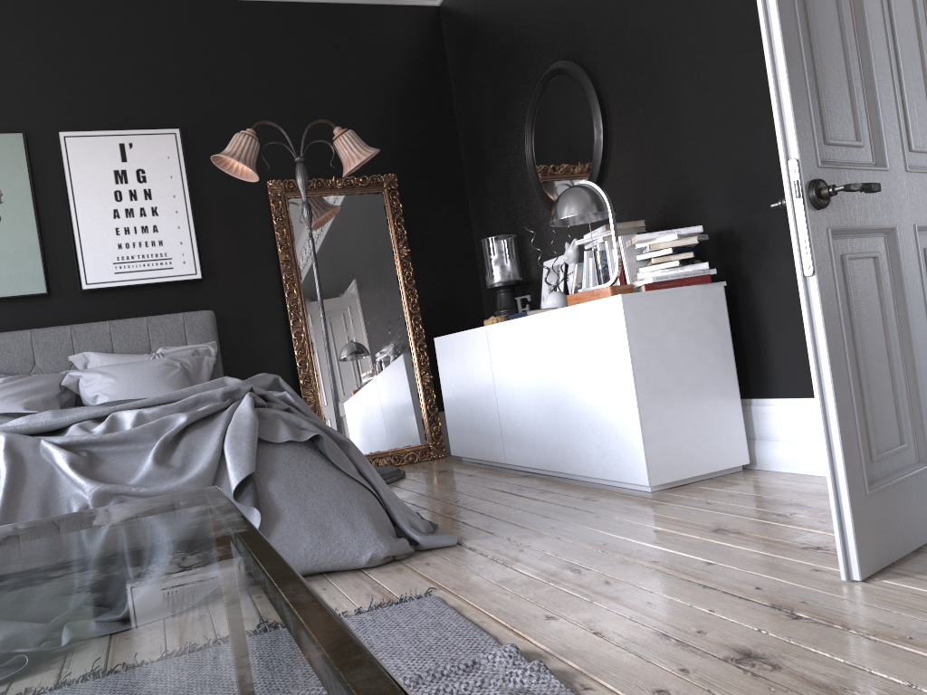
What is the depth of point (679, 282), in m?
3.71
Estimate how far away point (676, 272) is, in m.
3.75
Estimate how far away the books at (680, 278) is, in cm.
373.5
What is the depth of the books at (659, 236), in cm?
376.2
